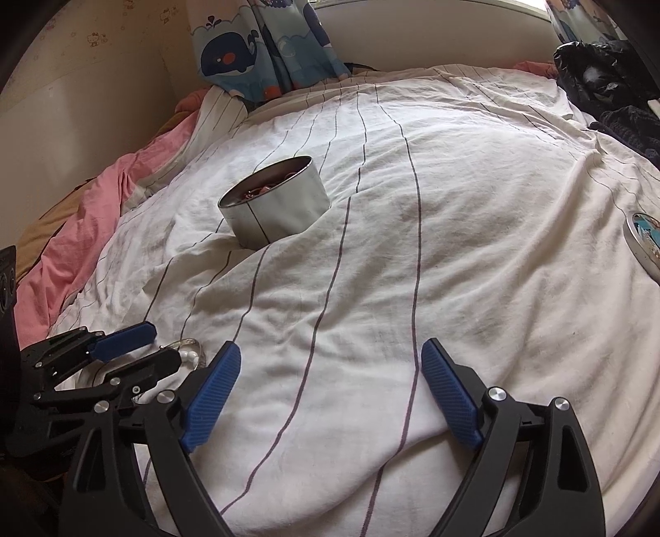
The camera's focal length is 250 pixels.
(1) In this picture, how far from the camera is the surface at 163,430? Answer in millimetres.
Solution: roughly 51mm
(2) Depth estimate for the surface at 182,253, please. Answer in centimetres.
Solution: roughly 19.8cm
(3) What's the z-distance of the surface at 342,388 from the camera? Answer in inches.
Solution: roughly 4.4in
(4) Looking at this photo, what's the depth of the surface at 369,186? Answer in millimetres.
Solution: roughly 211mm
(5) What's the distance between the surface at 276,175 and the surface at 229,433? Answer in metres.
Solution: roughly 0.241m
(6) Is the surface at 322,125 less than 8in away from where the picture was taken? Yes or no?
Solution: no
